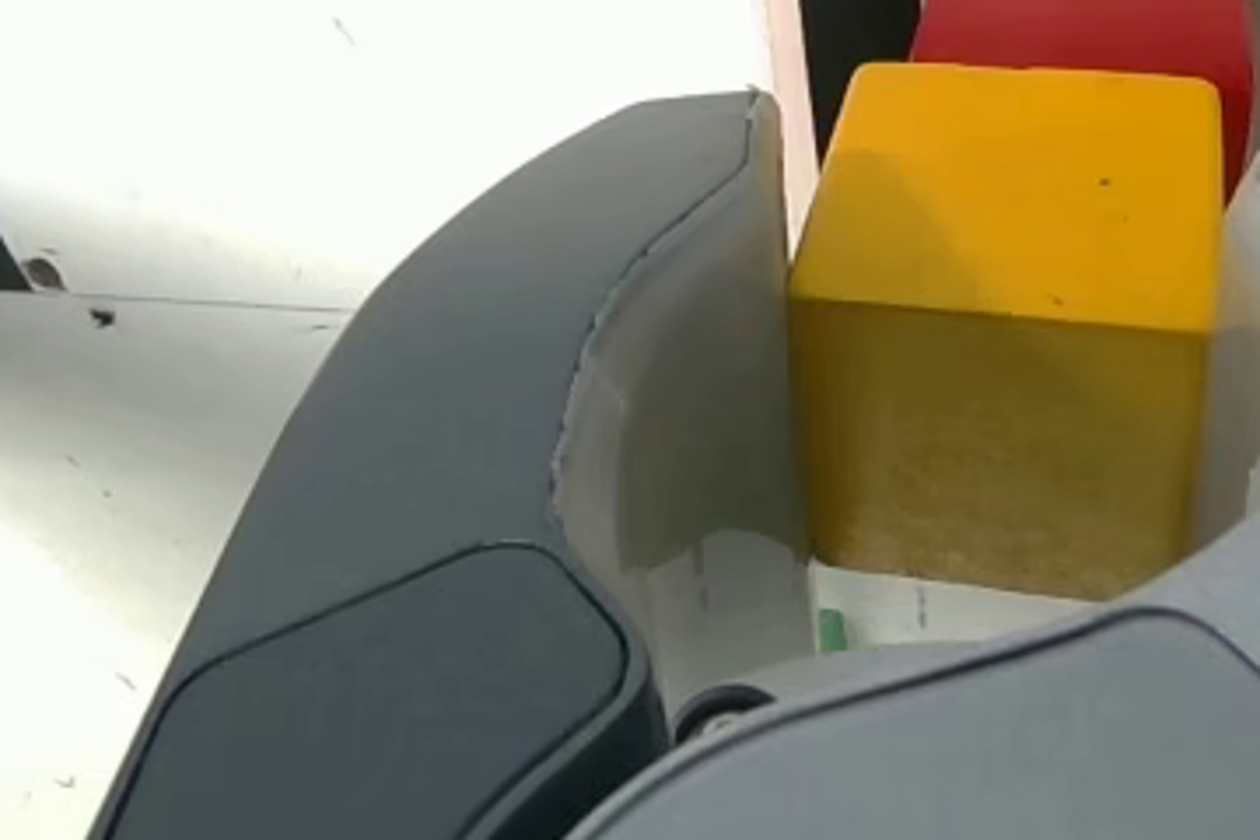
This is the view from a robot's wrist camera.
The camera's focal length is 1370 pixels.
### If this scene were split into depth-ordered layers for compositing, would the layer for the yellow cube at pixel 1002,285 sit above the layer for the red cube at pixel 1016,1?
yes

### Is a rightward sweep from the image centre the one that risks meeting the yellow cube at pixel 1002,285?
yes

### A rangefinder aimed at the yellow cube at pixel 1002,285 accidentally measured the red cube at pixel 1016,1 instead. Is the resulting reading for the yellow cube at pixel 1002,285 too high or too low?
too high

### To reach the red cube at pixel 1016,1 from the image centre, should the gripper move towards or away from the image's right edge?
towards

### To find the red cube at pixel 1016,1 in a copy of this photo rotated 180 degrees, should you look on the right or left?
left

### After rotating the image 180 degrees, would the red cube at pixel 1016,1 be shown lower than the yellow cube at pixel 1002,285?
yes

